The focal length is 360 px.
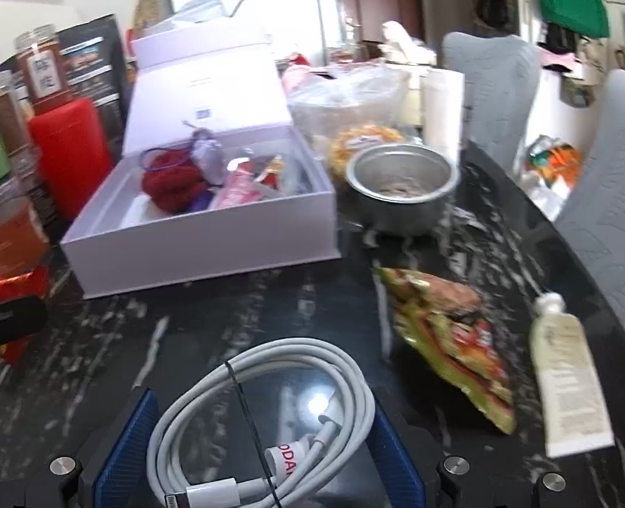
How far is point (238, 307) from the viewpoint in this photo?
0.252 metres

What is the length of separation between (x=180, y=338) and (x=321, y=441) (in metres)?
0.162

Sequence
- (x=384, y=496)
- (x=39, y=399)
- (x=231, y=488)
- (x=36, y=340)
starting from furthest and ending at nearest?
(x=36, y=340), (x=39, y=399), (x=384, y=496), (x=231, y=488)

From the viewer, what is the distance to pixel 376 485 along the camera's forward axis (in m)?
0.144

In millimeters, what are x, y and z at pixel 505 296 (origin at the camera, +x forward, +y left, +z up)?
(247, -148, -28)

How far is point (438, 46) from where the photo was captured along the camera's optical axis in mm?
3025

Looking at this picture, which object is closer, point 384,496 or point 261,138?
point 384,496

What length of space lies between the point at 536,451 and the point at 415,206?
0.191m

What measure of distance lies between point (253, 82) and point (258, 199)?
0.257 metres

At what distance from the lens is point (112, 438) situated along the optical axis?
72mm

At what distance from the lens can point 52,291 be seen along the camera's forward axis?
28.1 centimetres

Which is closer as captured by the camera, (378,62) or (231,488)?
(231,488)

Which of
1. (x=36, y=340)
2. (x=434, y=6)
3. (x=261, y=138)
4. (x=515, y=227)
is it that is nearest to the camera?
(x=36, y=340)

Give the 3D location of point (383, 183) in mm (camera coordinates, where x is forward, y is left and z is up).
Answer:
(351, -71, 70)

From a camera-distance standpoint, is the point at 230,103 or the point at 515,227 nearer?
the point at 515,227

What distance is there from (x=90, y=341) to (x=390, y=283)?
214 millimetres

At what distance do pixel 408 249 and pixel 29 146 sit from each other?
42.3 cm

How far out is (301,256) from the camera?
289 mm

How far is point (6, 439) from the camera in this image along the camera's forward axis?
0.150 meters

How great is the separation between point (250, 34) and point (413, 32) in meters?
3.634

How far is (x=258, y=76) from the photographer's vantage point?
0.486 m

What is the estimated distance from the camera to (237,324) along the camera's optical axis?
238 mm

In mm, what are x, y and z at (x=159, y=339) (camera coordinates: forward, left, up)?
(228, 105, -58)
